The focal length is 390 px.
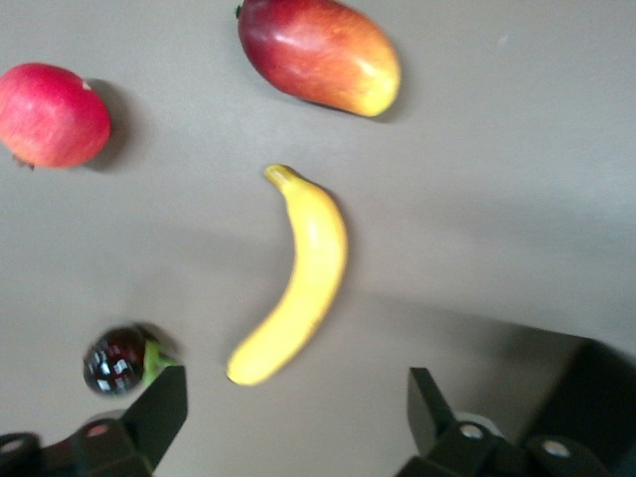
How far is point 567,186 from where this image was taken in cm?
28.4

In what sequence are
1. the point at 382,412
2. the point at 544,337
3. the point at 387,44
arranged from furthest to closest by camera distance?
the point at 382,412, the point at 544,337, the point at 387,44

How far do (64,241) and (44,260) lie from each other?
0.03m

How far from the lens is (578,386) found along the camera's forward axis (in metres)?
0.29

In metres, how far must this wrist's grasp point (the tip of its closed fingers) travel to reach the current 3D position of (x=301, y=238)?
0.14

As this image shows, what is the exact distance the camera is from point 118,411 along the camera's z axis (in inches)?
14.99

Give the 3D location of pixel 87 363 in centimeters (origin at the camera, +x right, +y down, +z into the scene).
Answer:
(-20.3, 10.5, 33.3)

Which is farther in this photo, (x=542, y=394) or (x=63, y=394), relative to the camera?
(x=63, y=394)

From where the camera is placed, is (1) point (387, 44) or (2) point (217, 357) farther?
(2) point (217, 357)

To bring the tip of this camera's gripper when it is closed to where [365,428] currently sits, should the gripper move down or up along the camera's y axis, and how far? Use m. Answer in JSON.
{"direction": "down", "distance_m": 0.109}

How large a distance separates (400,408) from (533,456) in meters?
0.26

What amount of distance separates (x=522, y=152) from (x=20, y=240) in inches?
18.23

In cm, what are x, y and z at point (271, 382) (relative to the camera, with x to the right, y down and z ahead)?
(-4.6, 13.0, 36.0)

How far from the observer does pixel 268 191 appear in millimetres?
325

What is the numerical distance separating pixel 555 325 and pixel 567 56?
0.660ft

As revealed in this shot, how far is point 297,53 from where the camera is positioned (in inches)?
9.72

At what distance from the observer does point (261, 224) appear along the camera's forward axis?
0.33 m

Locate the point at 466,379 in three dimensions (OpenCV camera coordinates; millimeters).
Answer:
(124, 116, 326)

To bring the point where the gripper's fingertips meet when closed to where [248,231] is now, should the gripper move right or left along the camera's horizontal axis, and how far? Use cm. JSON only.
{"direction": "left", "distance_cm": 5.2}

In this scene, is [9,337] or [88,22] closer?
[88,22]

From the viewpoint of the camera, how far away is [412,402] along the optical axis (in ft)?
0.47

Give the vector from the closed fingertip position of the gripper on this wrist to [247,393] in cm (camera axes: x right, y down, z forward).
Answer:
(-6.0, 8.1, 20.3)

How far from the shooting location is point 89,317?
38.2 centimetres

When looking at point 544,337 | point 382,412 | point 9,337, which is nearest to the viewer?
point 544,337

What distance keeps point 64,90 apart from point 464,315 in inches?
13.94

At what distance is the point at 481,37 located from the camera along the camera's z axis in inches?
10.86

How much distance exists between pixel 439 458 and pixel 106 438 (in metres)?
0.09
